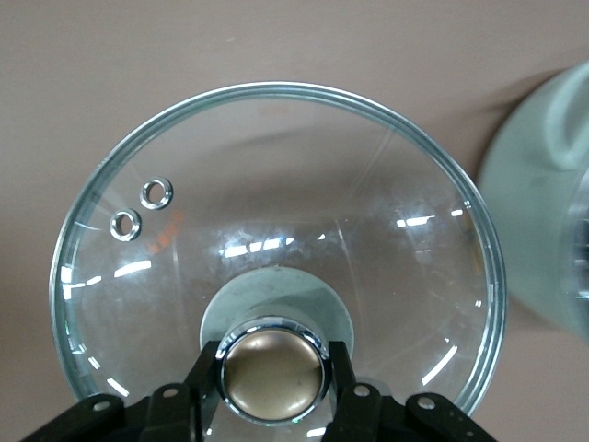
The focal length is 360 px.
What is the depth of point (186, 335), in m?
0.236
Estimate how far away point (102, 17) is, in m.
0.295
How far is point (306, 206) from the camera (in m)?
0.284
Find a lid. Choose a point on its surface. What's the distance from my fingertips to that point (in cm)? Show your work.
Where the fingertips would meet: pixel (275, 360), depth ≈ 16.4 cm
Lid: pixel (309, 180), depth ≈ 28.2 cm
Forward = object depth − fingertip depth = 28.2 − 16.4 = 11.8 cm
Right of the fingertips ≈ 2.0 cm
Down from the fingertips ≈ -9.8 cm
Straight-line distance = √(forward² + right² + down²) = √(11.8² + 2.0² + (-9.8)²) = 15.5 cm
